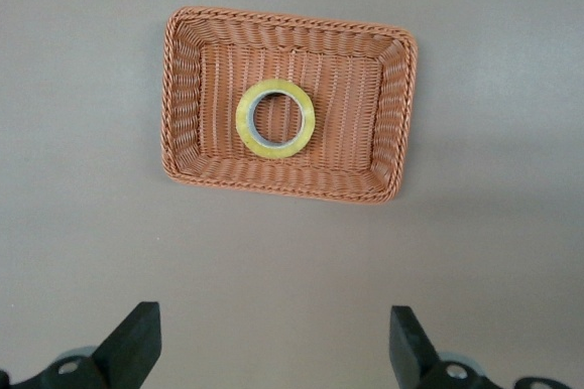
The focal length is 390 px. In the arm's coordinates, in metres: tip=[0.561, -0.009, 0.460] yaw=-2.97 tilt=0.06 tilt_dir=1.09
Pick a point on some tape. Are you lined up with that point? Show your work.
Tape: pixel (245, 121)
Going straight down, the gripper lands at: (305, 180)
Gap right in the image ~ -0.083 m
Gap up in the image ~ 0.090 m
Image right, in the arm's axes = (cos(yaw), sin(yaw)) = (cos(-2.97), sin(-2.97)) = (-0.985, -0.171)
Image up, in the arm's axes = (-sin(yaw), cos(yaw)) = (0.171, -0.985)
Move = gap right * image right + gap up * image up = -0.083 * (-0.985, -0.171) + 0.090 * (0.171, -0.985) = (0.097, -0.074) m
Goal = tip + move = (0.561, -0.009) + (0.097, -0.074) = (0.658, -0.083) m
Length of the move = sqrt(0.097**2 + (-0.074)**2) = 0.122 m
Lined up (within 0.02 m)? 0.122 >= 0.02, so no
